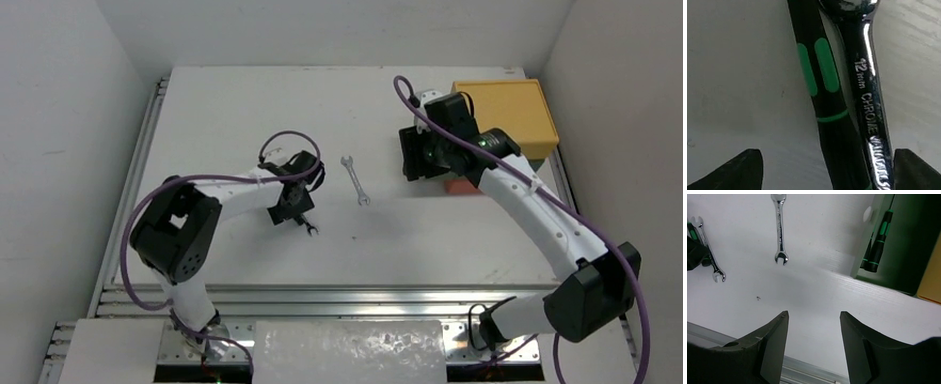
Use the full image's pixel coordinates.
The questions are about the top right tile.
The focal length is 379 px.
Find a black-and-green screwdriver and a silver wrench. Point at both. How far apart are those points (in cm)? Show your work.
Black-and-green screwdriver: pixel (832, 125), depth ≈ 14.9 cm
Silver wrench: pixel (866, 100), depth ≈ 15.4 cm
Gap across the image ≈ 1.7 cm
Depth gap = 15.4 − 14.9 = 0.5 cm
Total distance = √(gap across the image² + depth gap²) = √(1.7² + 0.5²) = 1.8 cm
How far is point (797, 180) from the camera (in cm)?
17.4
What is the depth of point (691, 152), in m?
0.167
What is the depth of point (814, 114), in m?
0.162
